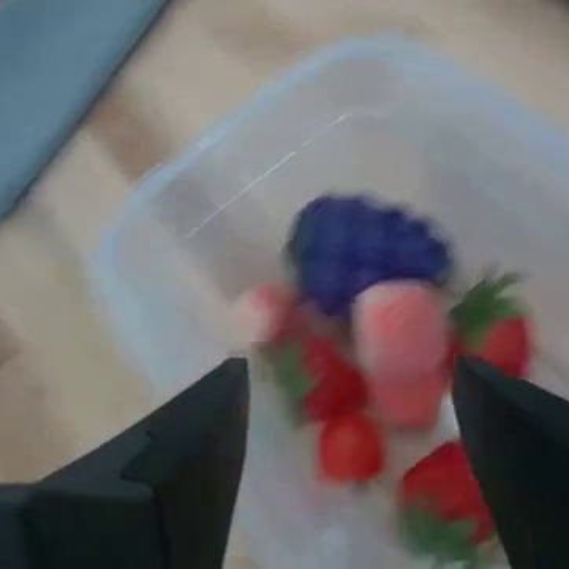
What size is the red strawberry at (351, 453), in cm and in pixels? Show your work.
Actual size ~ 2.2 cm
Edges: (349, 415), (353, 481)
Size in the image = sqrt((353 - 349)**2 + (481 - 415)**2) = 66 px
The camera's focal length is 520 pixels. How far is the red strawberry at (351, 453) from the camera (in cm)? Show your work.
Depth = focal length * actual size / size in the image = 520 * 2.2 / 66 = 17.3 cm
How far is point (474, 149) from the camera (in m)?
0.24
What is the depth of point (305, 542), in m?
0.19
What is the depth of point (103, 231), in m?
0.27
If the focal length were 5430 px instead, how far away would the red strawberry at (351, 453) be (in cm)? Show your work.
Depth = focal length * actual size / size in the image = 5430 * 2.2 / 66 = 181.0 cm
